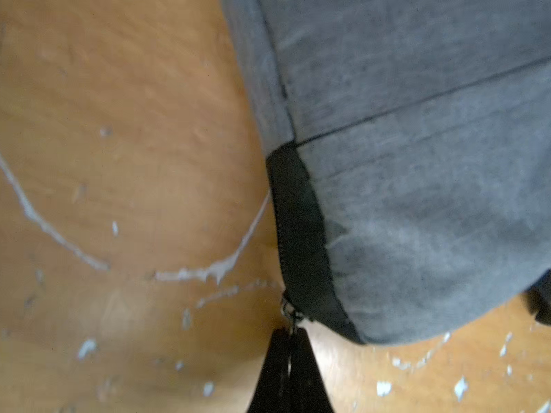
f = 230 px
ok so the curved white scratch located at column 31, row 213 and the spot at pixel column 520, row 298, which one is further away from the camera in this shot The spot at pixel column 520, row 298.
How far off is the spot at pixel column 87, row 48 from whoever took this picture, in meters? 0.074 meters.
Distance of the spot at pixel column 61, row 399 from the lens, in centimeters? 8.2 centimeters.
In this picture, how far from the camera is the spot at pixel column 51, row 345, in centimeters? 8.0 centimeters.
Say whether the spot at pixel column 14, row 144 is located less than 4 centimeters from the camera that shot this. No.
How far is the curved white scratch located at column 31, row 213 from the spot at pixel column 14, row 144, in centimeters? 2.1 centimeters.
